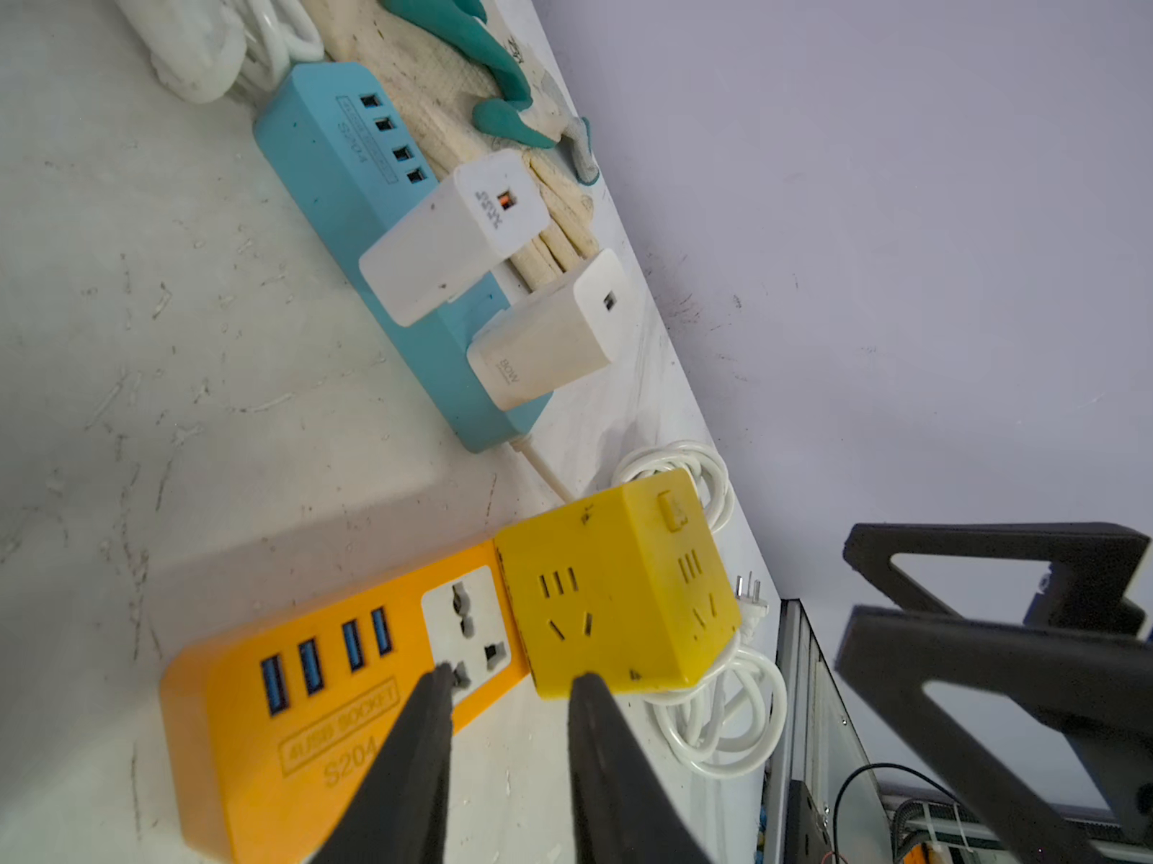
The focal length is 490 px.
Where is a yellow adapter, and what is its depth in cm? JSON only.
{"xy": [623, 604], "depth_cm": 15.3}
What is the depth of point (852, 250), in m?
0.445
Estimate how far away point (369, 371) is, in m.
0.203
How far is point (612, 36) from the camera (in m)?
0.484
